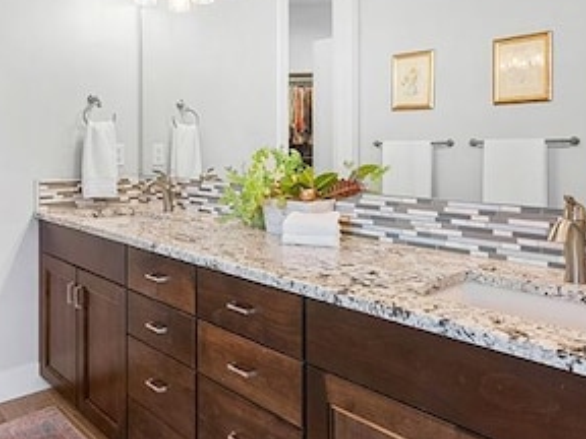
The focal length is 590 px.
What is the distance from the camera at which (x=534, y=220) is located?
1.65 meters

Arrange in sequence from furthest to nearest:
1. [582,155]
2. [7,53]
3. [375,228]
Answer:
[7,53], [375,228], [582,155]

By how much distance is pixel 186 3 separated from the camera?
267 centimetres

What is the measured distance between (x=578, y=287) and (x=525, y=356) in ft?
1.62

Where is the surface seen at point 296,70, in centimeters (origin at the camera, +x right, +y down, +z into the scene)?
(1, -58, 223)

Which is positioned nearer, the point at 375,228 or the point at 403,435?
the point at 403,435

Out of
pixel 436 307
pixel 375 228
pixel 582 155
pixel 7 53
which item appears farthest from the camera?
pixel 7 53

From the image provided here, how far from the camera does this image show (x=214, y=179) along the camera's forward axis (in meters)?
2.66

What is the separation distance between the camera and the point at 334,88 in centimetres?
211

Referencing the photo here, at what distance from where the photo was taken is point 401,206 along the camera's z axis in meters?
1.93

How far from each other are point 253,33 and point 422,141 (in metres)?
0.97

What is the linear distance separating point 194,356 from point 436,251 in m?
0.79

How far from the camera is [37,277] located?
2.76 metres

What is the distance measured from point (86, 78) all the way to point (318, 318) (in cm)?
202

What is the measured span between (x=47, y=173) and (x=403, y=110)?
175 cm

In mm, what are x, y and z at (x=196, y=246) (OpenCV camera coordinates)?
(-299, 76, 1801)

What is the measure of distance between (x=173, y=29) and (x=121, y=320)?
4.81 feet

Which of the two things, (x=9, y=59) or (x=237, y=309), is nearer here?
(x=237, y=309)

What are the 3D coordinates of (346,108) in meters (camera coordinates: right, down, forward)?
(0.19, -0.40, 2.07)

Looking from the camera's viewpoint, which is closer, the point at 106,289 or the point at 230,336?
the point at 230,336

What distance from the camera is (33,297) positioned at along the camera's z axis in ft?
9.09

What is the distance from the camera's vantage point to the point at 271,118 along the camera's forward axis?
2346 mm

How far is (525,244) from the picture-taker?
167 cm
